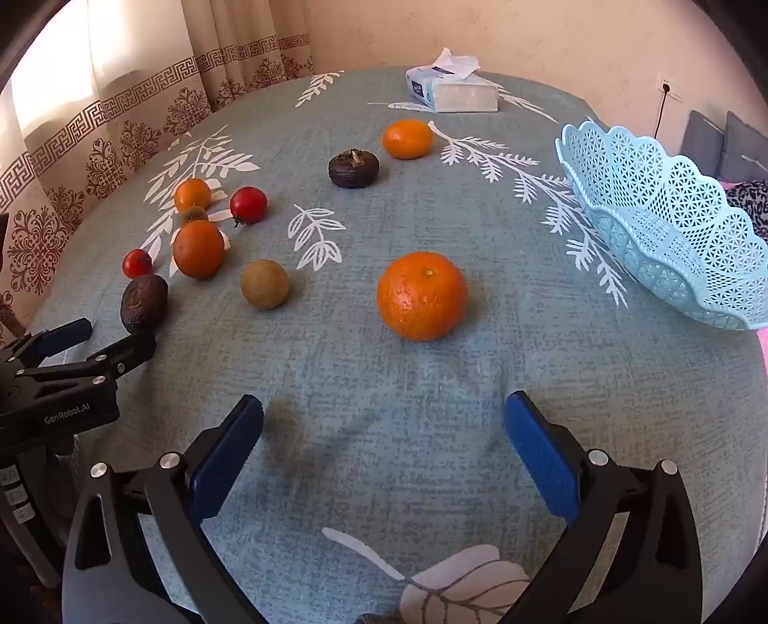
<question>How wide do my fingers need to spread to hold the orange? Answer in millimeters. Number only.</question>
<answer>38</answer>
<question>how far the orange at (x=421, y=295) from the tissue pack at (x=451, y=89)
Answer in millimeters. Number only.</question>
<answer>320</answer>
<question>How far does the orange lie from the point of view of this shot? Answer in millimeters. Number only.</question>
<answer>112</answer>
